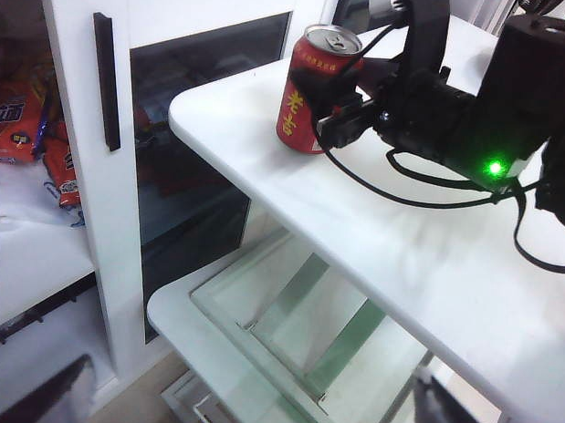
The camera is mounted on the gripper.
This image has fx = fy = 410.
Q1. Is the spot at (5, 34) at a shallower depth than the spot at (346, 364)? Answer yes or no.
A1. no

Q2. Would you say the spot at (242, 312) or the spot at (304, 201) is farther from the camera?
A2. the spot at (242, 312)

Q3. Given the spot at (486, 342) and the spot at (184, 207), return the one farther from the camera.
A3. the spot at (184, 207)

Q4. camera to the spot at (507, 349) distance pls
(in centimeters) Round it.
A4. 32 centimeters

